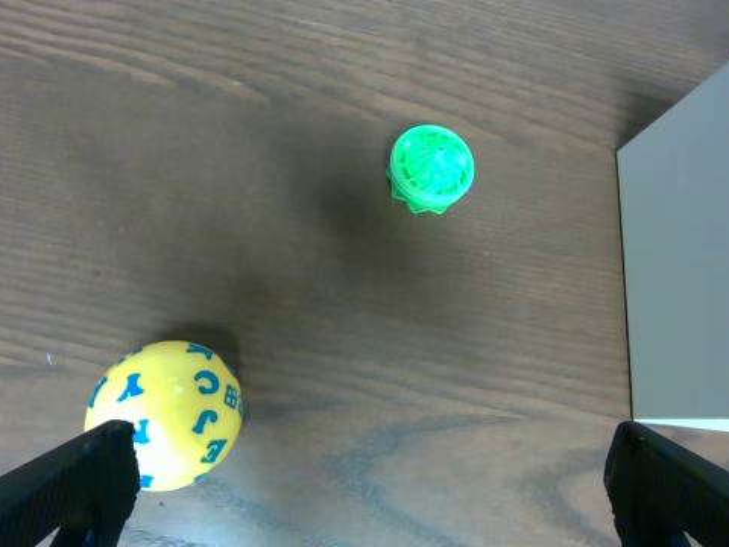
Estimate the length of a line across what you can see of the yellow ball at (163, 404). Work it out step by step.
True size ≈ 6.1 cm
Edge pixels: (120, 359), (219, 462)
Size in the image = sqrt((219 - 120)^2 + (462 - 359)^2) = 143 px
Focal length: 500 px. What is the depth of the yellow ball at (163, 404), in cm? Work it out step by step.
Distance = focal length * true size / size in the image = 500 * 6.1 / 143 = 21.3 cm
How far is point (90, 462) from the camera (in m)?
0.081
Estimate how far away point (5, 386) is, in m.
0.247
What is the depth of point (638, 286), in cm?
30.8
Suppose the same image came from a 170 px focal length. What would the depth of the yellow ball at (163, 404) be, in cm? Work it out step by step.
Distance = focal length * true size / size in the image = 170 * 6.1 / 143 = 7.3 cm
